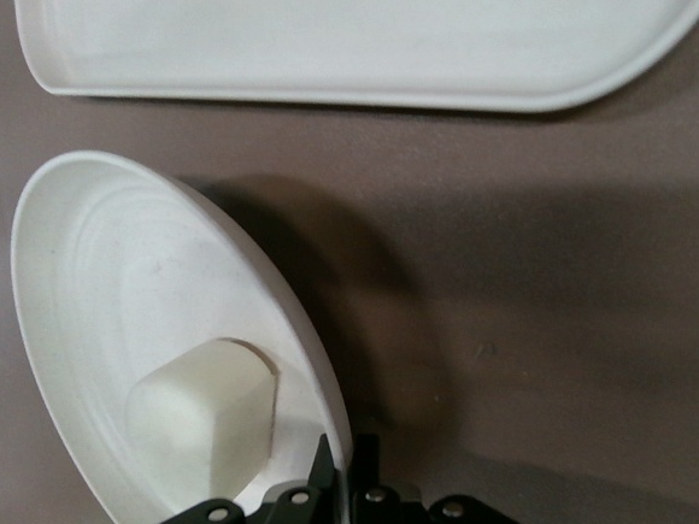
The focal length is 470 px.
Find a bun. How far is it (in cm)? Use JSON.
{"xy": [203, 410], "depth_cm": 14.4}
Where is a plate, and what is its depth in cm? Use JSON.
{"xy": [100, 277], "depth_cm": 20.2}
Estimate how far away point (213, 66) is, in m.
0.18
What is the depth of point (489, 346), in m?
0.14
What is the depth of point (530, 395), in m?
0.13
